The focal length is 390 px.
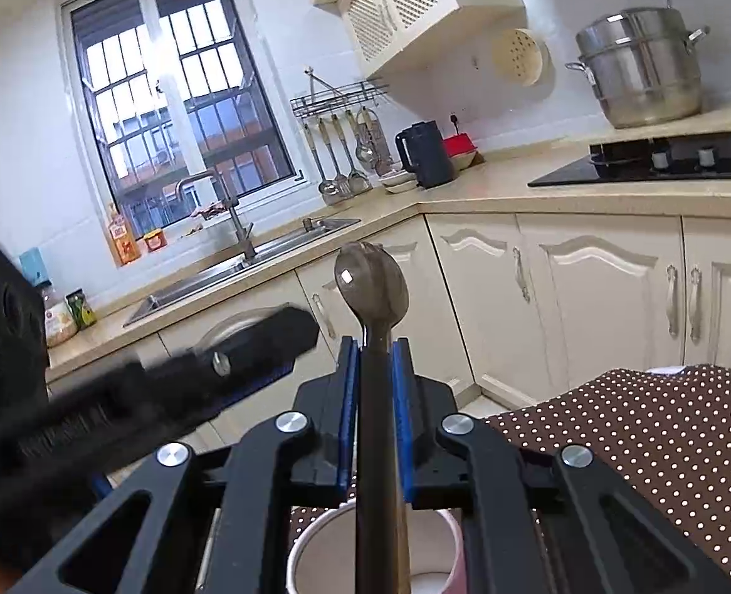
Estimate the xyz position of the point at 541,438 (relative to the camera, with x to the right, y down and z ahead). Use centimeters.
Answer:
(14.8, 12.5, 29.2)

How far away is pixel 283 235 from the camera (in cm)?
154.3

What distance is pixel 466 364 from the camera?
1.339 metres

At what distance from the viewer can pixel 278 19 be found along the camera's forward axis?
137.3cm

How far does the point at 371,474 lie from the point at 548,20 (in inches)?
54.99

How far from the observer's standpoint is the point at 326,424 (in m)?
0.089

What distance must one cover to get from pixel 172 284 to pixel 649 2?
1.837 meters

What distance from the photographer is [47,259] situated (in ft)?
3.827

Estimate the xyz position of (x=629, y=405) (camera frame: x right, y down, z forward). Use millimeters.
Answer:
(228, 102, 274)

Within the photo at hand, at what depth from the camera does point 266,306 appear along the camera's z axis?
1043 mm

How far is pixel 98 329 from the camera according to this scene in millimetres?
1116

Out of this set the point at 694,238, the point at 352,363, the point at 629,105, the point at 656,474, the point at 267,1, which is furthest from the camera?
the point at 267,1

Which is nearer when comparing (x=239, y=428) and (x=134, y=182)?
(x=239, y=428)

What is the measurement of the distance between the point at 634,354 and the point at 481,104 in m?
1.230

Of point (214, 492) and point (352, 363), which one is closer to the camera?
point (214, 492)

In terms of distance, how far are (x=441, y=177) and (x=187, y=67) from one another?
4.026 ft

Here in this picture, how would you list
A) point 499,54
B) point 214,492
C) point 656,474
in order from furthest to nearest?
1. point 499,54
2. point 656,474
3. point 214,492

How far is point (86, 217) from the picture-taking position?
49.21 inches

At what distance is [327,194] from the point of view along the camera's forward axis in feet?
5.234

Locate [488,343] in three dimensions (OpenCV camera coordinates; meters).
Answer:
(0.382, 0.149, 1.165)

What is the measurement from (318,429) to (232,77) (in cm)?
180.4

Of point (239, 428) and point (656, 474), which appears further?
point (239, 428)

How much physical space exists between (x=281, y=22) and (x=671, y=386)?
1.838 meters
